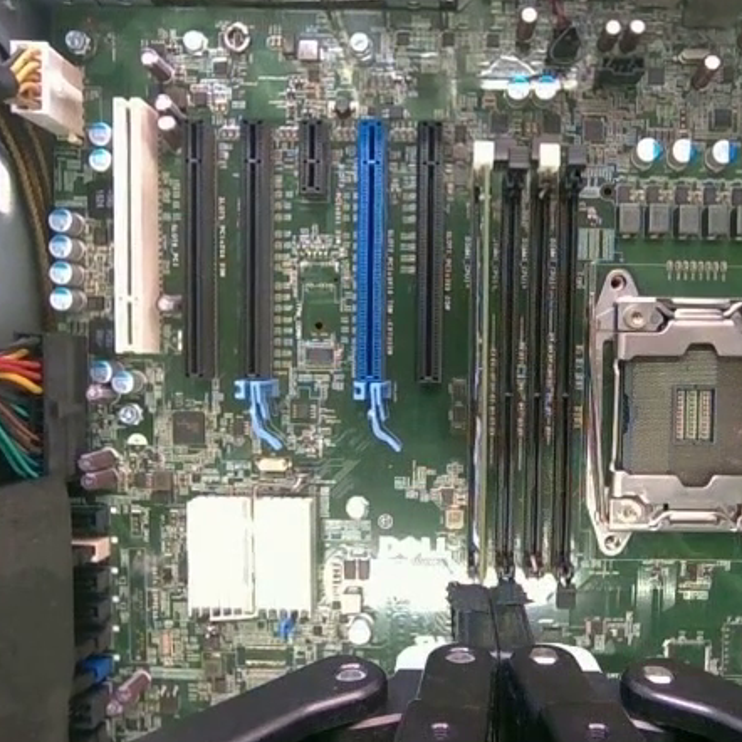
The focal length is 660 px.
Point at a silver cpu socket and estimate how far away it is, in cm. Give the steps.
Position in the image: (699, 445)
Opposite edges: (699, 299), (699, 531)
Size in the image = 531 - 299 = 232 px
Actual size ≈ 8.3 cm
Depth = focal length * actual size / size in the image = 660 * 8.3 / 232 = 23.6 cm
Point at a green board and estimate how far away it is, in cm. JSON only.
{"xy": [690, 596], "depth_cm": 24.3}
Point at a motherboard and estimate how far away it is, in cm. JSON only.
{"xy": [541, 294], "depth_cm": 23.5}
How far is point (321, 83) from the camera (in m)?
0.23
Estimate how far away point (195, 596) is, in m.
0.23
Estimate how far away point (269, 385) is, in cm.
23.2
